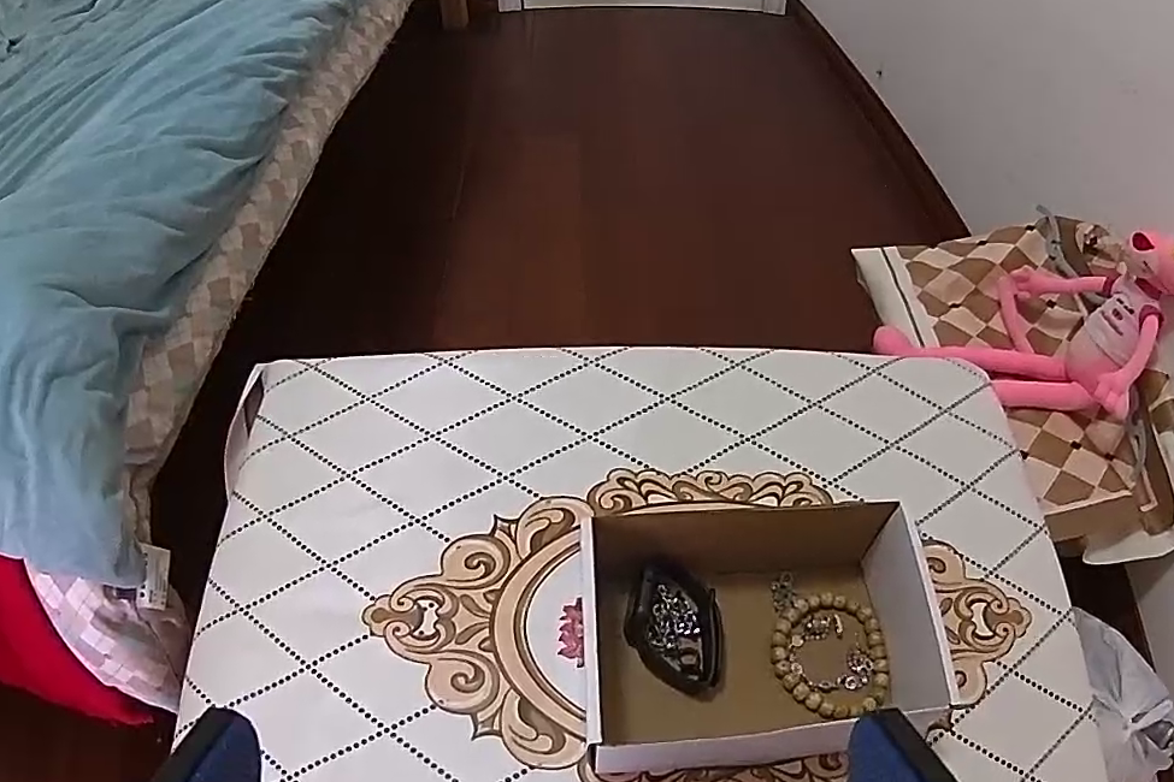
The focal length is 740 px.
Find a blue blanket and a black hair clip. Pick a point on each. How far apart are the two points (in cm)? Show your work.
Blue blanket: pixel (63, 120), depth ≈ 63.0 cm
Black hair clip: pixel (672, 626), depth ≈ 40.3 cm
Gap across the image ≈ 80.6 cm
Depth gap = 63.0 - 40.3 = 22.7 cm
Total distance = sqrt(gap across the image^2 + depth gap^2) = sqrt(80.6^2 + 22.7^2) = 83.7 cm
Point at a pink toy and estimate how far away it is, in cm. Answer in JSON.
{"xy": [1107, 354], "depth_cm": 68.6}
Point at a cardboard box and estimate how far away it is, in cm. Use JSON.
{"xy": [845, 549], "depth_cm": 41.1}
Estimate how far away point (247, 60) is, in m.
0.677
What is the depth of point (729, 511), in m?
0.379
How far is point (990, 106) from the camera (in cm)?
101.4
